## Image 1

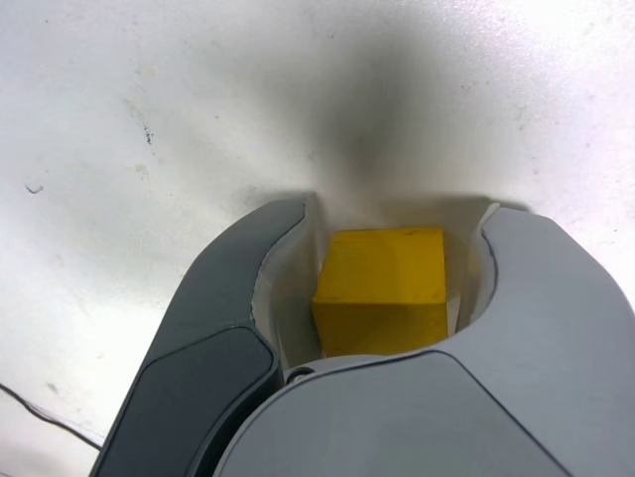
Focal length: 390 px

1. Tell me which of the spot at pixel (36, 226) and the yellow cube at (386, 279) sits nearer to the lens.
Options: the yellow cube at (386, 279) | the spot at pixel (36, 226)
the yellow cube at (386, 279)
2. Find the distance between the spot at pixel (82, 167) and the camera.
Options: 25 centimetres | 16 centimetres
16 centimetres
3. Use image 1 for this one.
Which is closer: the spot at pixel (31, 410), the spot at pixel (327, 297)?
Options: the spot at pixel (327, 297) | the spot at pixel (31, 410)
the spot at pixel (327, 297)
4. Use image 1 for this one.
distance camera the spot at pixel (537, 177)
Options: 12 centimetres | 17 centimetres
12 centimetres
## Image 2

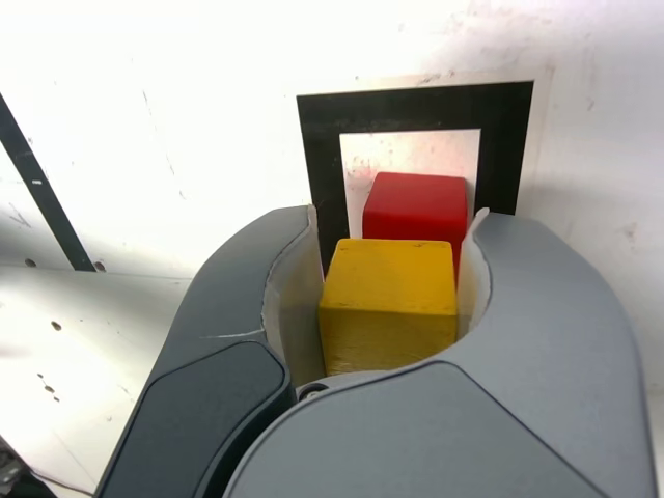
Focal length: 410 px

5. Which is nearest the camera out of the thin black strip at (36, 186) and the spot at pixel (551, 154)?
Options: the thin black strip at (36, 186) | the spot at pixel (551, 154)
the spot at pixel (551, 154)
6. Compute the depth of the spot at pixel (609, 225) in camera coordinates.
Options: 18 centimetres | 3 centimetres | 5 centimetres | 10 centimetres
18 centimetres
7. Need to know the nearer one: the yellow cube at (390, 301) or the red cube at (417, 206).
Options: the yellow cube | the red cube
the yellow cube
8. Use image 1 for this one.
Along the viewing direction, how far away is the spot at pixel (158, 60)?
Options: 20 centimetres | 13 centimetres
13 centimetres
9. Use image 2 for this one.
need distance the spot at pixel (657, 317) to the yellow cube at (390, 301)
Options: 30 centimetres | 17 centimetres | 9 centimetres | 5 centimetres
17 centimetres
